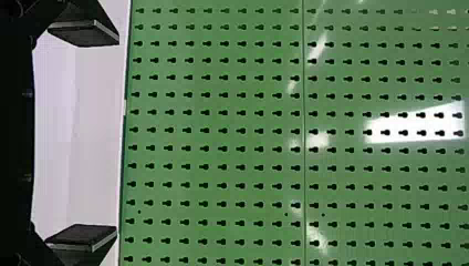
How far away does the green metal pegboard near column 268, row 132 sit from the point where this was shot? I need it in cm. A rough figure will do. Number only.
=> 66
